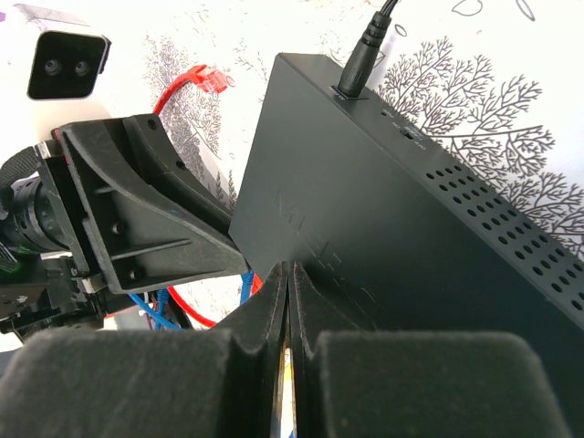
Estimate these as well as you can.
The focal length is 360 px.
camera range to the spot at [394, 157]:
0.101 meters
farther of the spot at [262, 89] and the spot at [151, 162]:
The spot at [151, 162]
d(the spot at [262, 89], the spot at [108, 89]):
0.325 meters
